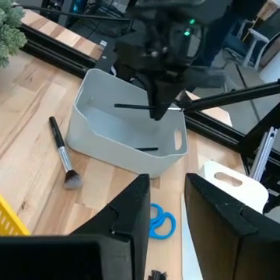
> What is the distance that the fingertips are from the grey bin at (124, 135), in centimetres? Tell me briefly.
Around 38.3 centimetres to the grey bin at (124, 135).
